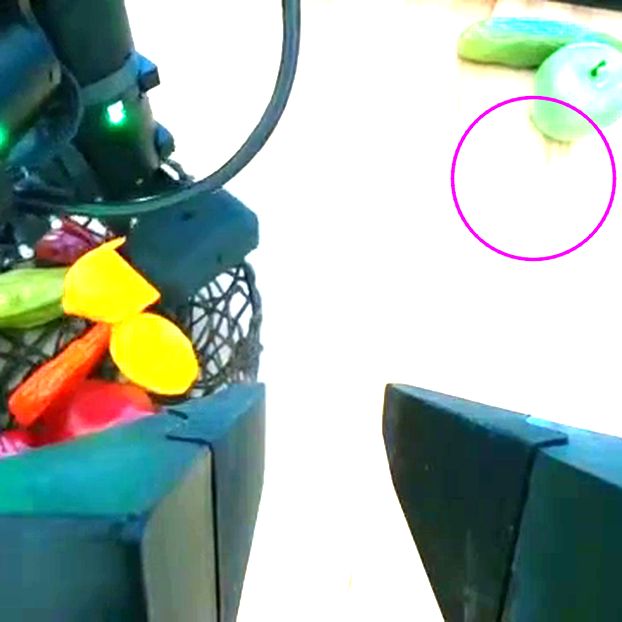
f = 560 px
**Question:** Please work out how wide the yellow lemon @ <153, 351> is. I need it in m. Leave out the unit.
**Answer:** 0.066

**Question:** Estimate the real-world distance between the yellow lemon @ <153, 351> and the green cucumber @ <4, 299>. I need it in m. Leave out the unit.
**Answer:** 0.116

